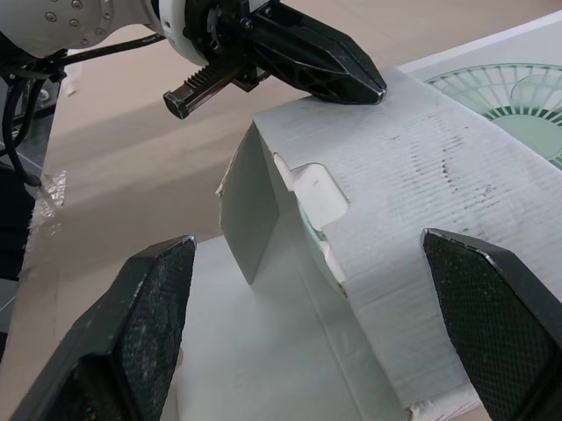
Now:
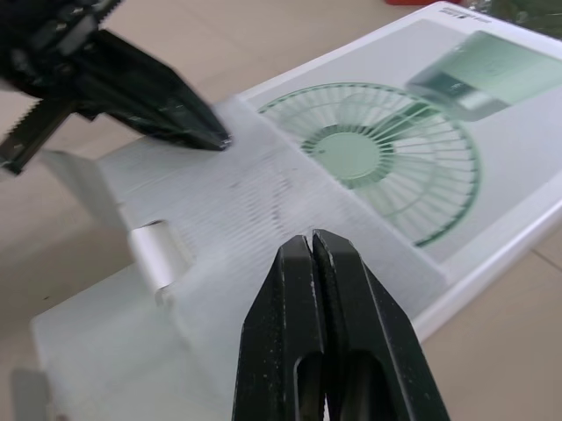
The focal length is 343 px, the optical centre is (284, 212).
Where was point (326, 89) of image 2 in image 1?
[497, 69]
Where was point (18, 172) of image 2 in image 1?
[184, 115]
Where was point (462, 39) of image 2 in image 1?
out of view
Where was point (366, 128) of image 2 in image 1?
[548, 112]
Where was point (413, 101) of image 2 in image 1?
out of view
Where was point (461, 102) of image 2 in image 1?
out of view
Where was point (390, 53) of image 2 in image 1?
out of view
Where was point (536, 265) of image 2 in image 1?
out of view
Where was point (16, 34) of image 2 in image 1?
out of view
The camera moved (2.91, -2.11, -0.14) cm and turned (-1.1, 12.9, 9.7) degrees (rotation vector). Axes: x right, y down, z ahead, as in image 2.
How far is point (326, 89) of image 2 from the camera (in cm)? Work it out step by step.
In image 1: (497, 69)
Lens distortion: small
Corrected for the turn = (497, 69) rotated by (1.1, -12.9, -9.7) degrees = (379, 50)
Parallax in x = 379 - 326 = 53 px
Pixels from centre = 379 - 284 = 95 px
Depth = (focal length × move right - pixels from centre × move ahead) / parallax = (343 × 2.91 - 95 × (-0.14)) / 53 = (998.13 - (-13.3)) / 53 = 1011.43 / 53 = 19.1 cm
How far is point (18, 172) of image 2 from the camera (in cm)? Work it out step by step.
In image 1: (184, 115)
Lens distortion: too large to triangulate
Depth by eye ≈ 16.0 cm
